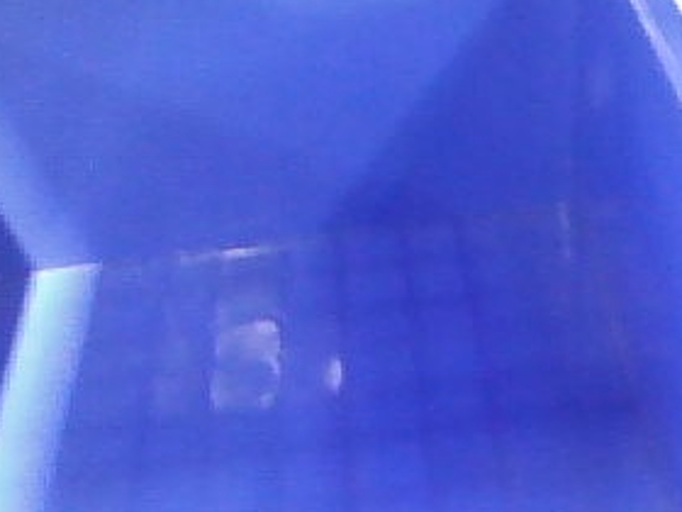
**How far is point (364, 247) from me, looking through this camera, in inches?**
24.3 inches

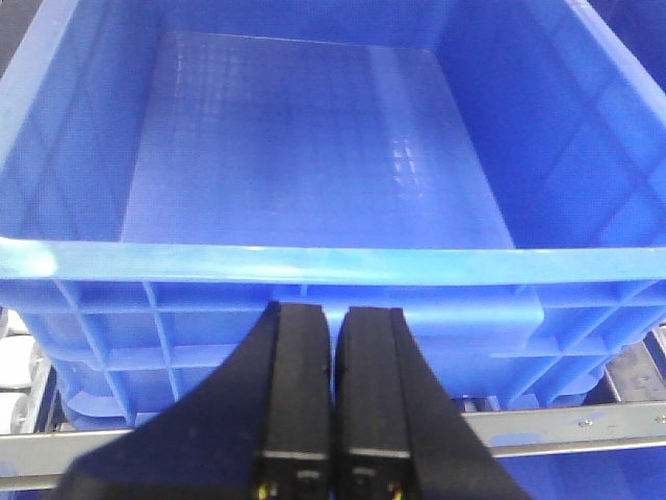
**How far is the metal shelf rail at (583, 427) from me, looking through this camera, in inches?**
13.1 inches

